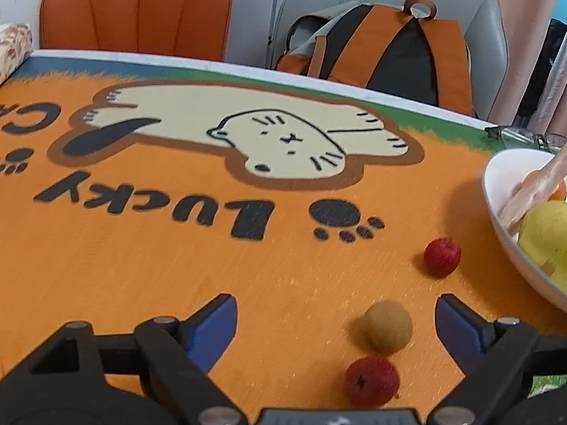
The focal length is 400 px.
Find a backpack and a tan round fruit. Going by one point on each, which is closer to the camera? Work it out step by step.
Backpack: pixel (393, 51), depth ≈ 66.8 cm
Tan round fruit: pixel (387, 321), depth ≈ 19.7 cm
Comparison: 19.7 < 66.8
Answer: tan round fruit
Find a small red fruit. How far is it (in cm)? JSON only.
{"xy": [372, 382], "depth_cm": 16.9}
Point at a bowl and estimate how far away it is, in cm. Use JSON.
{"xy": [507, 168], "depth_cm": 31.9}
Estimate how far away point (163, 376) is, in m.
0.070
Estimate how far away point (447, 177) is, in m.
0.352
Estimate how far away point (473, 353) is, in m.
0.103
